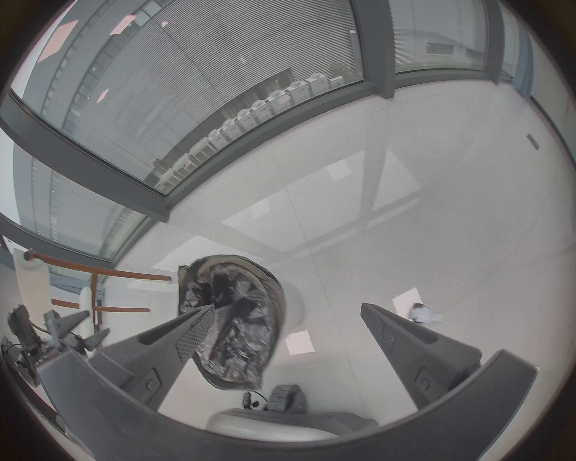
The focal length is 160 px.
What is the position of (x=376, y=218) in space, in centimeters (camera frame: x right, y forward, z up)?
(26.1, 41.3, 3.6)

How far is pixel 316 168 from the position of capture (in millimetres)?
544

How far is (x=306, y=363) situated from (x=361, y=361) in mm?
155

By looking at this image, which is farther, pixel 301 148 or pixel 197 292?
pixel 301 148

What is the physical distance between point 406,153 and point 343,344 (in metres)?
0.638

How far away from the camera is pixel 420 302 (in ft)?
0.994

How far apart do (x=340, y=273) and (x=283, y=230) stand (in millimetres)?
228

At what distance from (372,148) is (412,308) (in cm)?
53.1

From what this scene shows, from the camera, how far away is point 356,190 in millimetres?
462

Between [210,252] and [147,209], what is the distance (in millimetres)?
551

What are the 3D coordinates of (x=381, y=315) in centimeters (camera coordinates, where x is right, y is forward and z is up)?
(5.1, 7.0, -4.6)

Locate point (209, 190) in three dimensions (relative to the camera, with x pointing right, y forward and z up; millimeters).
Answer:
(-411, 757, 214)

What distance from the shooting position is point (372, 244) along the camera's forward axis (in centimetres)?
39.8

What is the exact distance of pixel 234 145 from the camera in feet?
2.349

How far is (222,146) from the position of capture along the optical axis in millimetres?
730

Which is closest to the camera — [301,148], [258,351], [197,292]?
[258,351]

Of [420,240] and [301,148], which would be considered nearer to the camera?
[420,240]

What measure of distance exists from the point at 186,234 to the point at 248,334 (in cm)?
71.1

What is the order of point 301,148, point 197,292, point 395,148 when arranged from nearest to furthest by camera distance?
point 197,292
point 395,148
point 301,148

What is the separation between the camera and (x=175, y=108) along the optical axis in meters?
0.479

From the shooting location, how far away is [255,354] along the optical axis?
0.191 metres

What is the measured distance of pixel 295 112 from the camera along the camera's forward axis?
63.3cm

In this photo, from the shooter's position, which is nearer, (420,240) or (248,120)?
(420,240)
